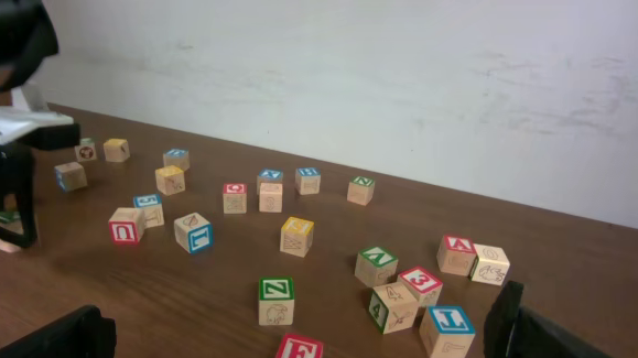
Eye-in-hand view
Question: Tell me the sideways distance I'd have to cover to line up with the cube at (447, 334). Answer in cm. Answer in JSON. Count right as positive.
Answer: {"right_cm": 13.1}

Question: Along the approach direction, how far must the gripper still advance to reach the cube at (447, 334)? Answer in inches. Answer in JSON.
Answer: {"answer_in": 5.6}

